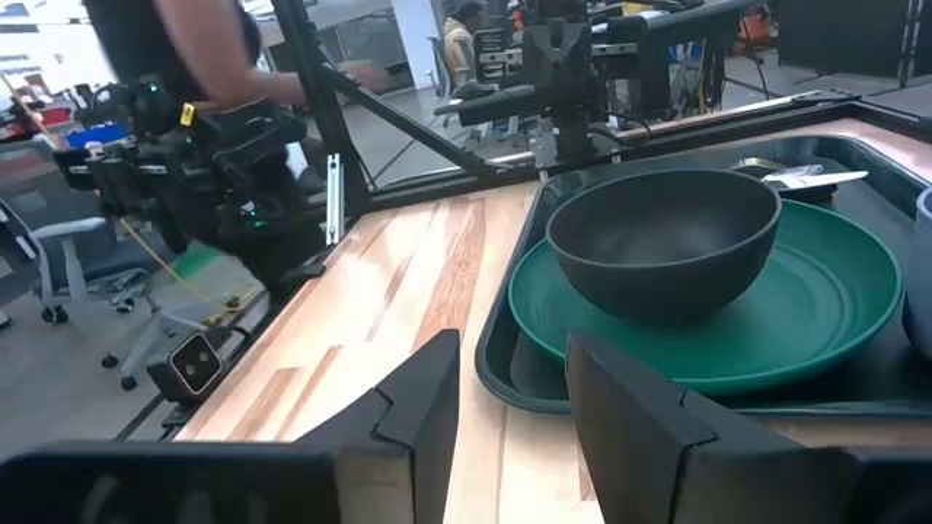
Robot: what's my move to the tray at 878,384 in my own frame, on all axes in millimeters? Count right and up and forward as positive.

215, -96, 122

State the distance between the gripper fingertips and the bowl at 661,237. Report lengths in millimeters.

359

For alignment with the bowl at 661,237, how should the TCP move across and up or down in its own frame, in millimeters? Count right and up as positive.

164, -71

